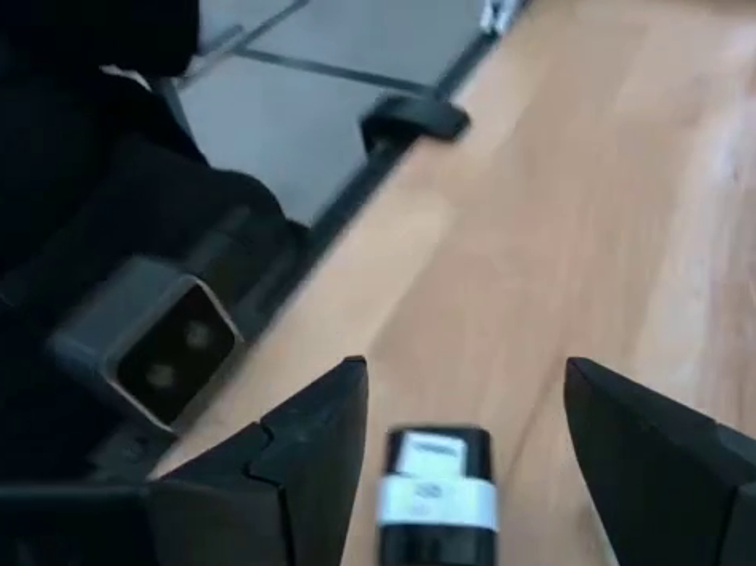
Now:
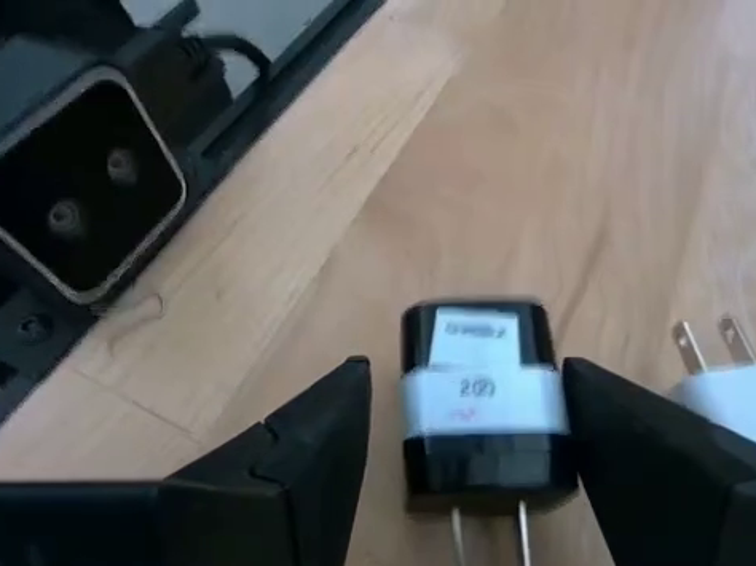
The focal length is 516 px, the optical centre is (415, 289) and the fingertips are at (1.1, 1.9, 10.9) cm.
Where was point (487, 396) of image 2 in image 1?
[436, 498]
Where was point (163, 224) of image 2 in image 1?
[221, 369]
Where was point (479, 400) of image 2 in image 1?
[430, 501]
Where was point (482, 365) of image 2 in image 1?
[436, 476]
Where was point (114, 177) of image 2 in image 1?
[191, 343]
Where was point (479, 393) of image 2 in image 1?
[431, 495]
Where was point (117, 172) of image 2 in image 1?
[194, 339]
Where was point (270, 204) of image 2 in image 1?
[301, 345]
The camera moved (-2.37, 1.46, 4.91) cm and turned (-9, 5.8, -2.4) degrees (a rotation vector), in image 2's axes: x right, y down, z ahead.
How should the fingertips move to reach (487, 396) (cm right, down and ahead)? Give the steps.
In image 1: (436, 498)
Lens distortion: small
With the camera's turn undone = (436, 498) rotated by (9, -5.8, 2.4) degrees = (377, 408)
Shift in x = 377 − 487 = -110 px
Pixels from centre = 377 − 415 = -38 px
Depth = (focal length × move right − pixels from centre × move ahead) ÷ shift = (516 × (-2.37) − (-38) × 4.91) ÷ (-110) = (-1222.92 − (-186.58)) ÷ (-110) = -1036.34 ÷ (-110) = 9.4 cm
Right of the camera = (x − centre x) × depth ÷ focal length = (487 − 415) × 9.4 ÷ 516 = 1.3 cm
Down from the camera = (y − centre y) × depth ÷ focal length = (396 − 289) × 9.4 ÷ 516 = 1.9 cm
Offset = (right, down, depth) − fingertips = (1.3, 1.9, 9.4) − (1.1, 1.9, 10.9) = (0.2, 0.0, -1.5) cm
If I closed now, would that point be between the fingertips? yes
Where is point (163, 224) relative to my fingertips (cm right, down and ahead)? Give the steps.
In image 1: (221, 369)
Lens distortion: small
With the camera's turn undone = (221, 369) rotated by (9, -5.8, 2.4) degrees = (160, 279)
Shift in y = 279 − 224 = 55 px
Pixels from centre = 279 − 289 = -10 px
Depth = (focal length × move down − pixels from centre × move ahead) ÷ shift = (516 × 1.46 − (-10) × 4.91) ÷ 55 = (753.36 − (-49.1)) ÷ 55 = 802.46 ÷ 55 = 14.6 cm
Right of the camera = (x − centre x) × depth ÷ focal length = (163 − 415) × 14.6 ÷ 516 = -7.1 cm
Down from the camera = (y − centre y) × depth ÷ focal length = (224 − 289) × 14.6 ÷ 516 = -1.8 cm
Offset = (right, down, depth) − fingertips = (-7.1, -1.8, 14.6) − (1.1, 1.9, 10.9) = (-8.2, -3.7, 3.7) cm
If I closed now, would that point be between the fingertips? no
